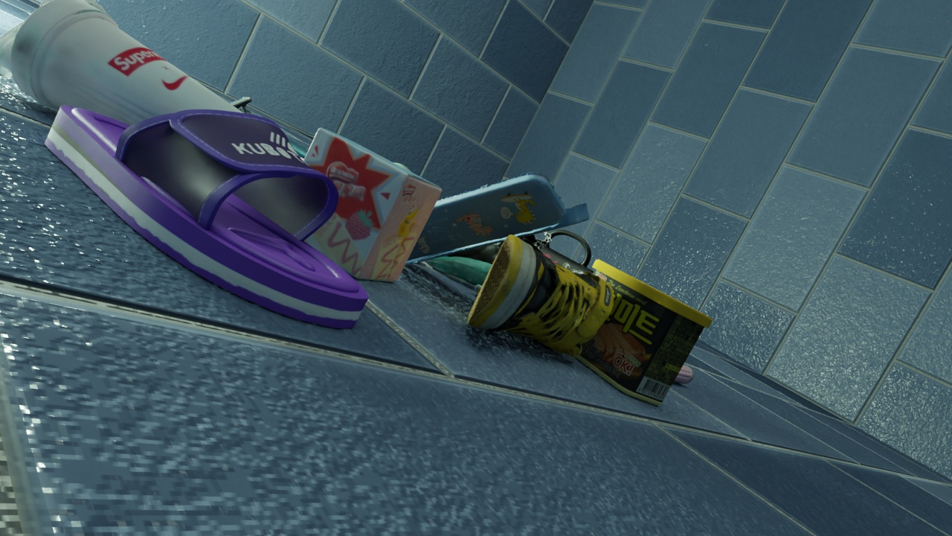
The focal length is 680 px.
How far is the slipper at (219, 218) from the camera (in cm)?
43.0
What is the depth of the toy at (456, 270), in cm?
85.6
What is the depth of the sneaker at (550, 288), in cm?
62.0
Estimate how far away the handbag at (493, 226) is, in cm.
94.7
